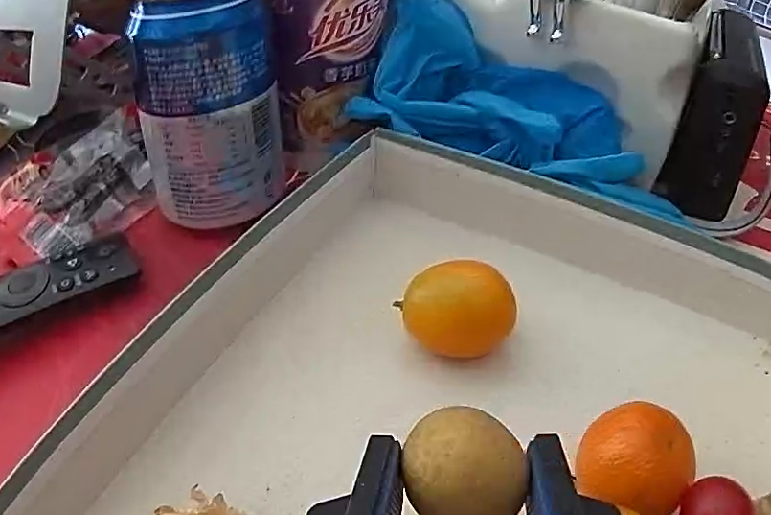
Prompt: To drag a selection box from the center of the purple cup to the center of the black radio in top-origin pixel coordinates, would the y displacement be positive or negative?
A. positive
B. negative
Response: A. positive

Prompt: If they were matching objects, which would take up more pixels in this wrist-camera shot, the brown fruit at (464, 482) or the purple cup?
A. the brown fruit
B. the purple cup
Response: A. the brown fruit

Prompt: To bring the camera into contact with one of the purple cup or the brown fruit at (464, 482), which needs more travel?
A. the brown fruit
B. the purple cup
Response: B. the purple cup

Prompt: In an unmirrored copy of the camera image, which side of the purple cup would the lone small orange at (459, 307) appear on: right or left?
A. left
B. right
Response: B. right

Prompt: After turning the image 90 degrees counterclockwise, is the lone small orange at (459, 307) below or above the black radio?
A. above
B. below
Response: B. below

